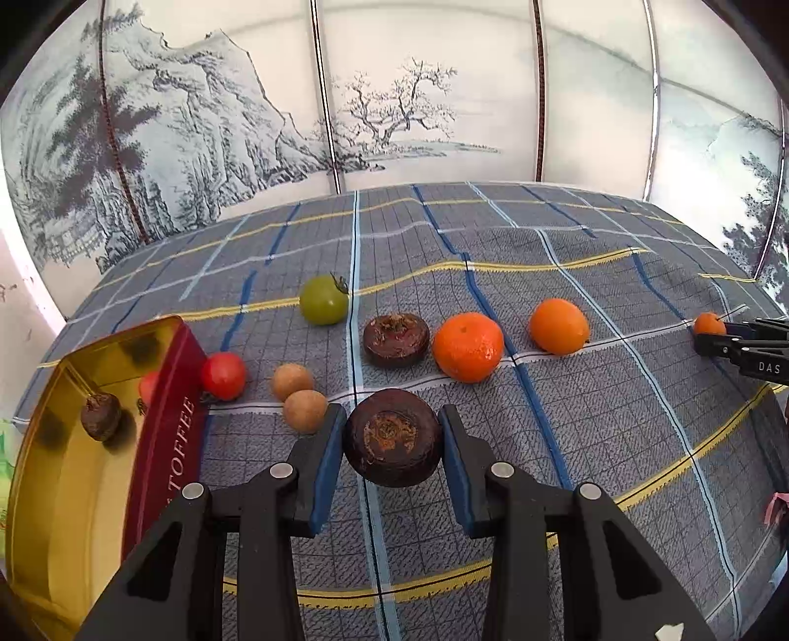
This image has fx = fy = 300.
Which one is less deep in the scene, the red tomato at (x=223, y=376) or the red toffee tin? red toffee tin
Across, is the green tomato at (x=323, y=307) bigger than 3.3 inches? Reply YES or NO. NO
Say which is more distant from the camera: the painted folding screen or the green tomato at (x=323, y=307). painted folding screen
